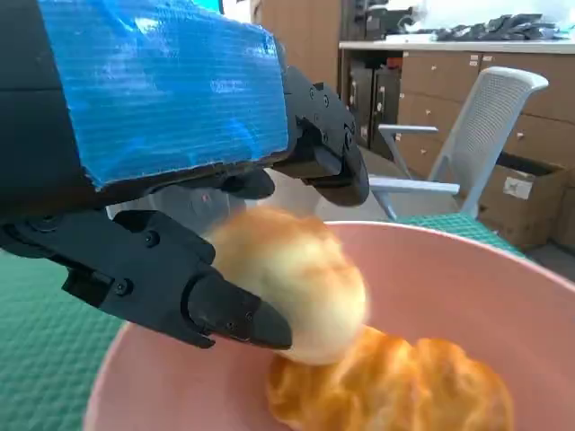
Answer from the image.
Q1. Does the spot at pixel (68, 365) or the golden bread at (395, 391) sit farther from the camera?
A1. The spot at pixel (68, 365).

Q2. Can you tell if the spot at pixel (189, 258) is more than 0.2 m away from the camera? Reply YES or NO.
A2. NO.

